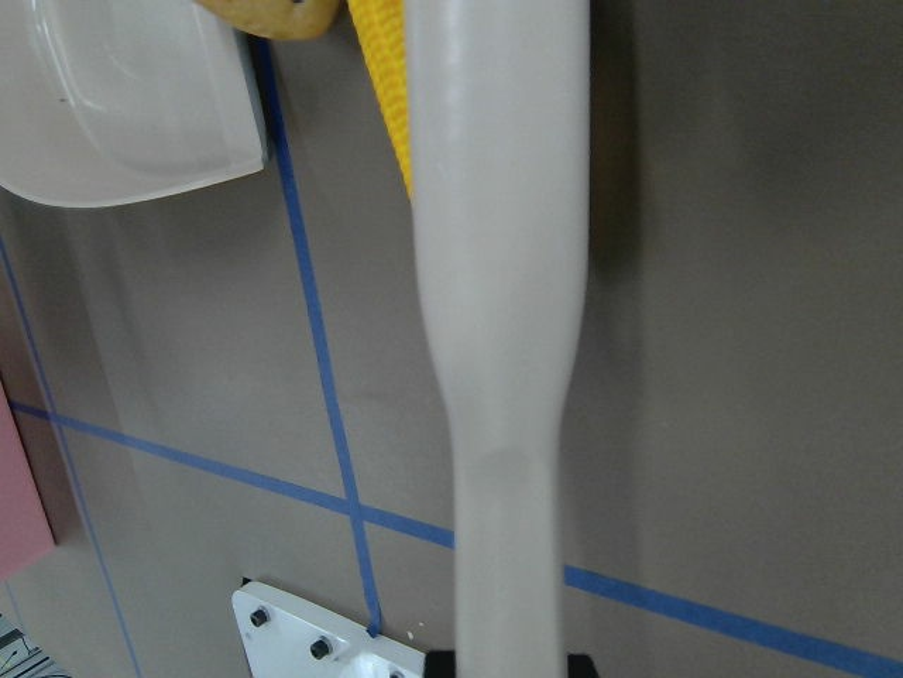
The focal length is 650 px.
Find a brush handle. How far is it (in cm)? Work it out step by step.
Pixel: (500, 67)
Opposite edges: (429, 339), (576, 339)
Size in pixels = 576 − 429 = 147 px
Actual size ≈ 2.6 cm
Distance from the camera = focal length × actual size / size in pixels = 650 × 2.6 / 147 = 11.5 cm
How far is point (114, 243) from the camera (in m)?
0.43
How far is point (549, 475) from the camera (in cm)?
11.6
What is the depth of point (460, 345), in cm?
11.3
